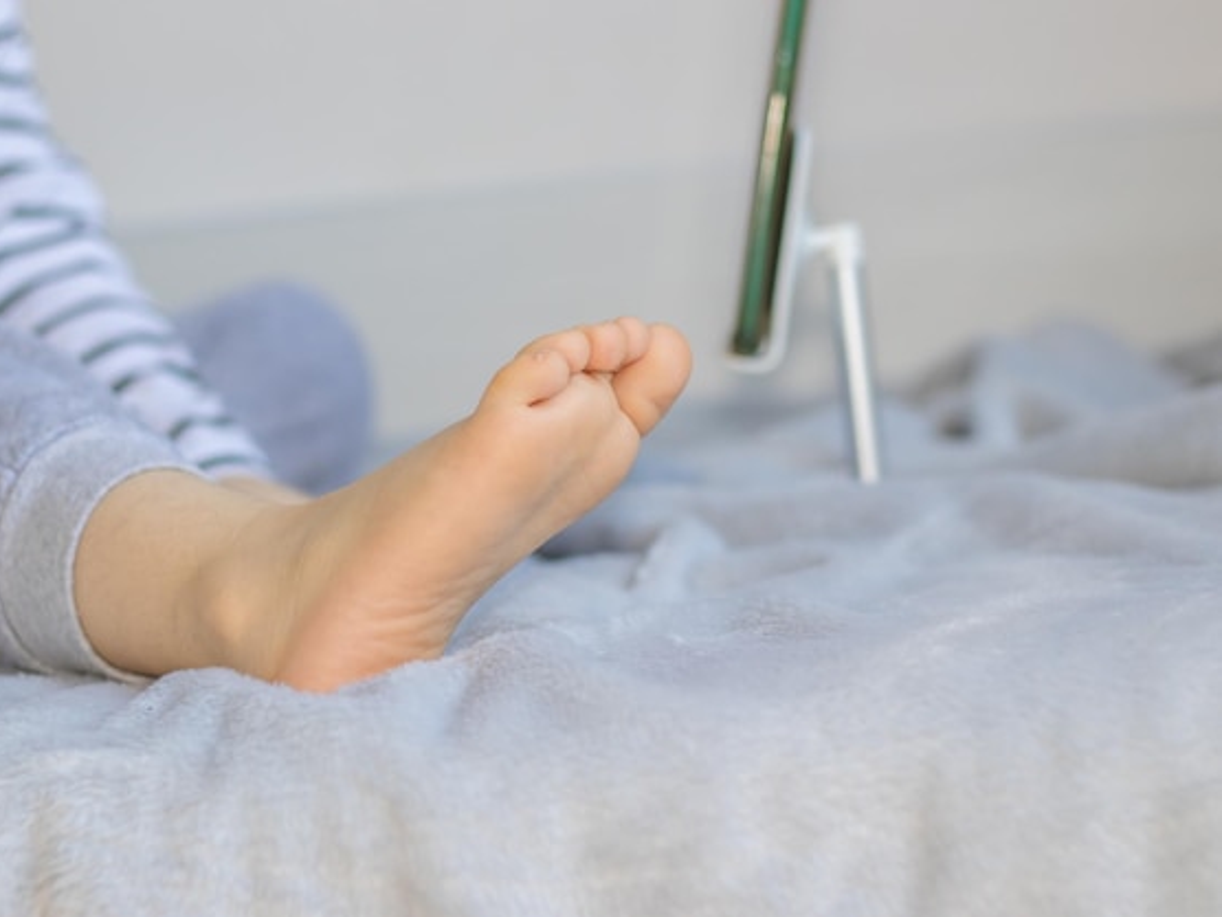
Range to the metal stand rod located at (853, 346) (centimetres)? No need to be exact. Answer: 103 centimetres.
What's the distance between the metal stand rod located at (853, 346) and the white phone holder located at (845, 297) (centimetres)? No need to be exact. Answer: 2 centimetres.
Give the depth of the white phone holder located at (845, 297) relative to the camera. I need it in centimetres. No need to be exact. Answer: 103 centimetres.
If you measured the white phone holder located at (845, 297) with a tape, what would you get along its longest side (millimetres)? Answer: 131 millimetres.
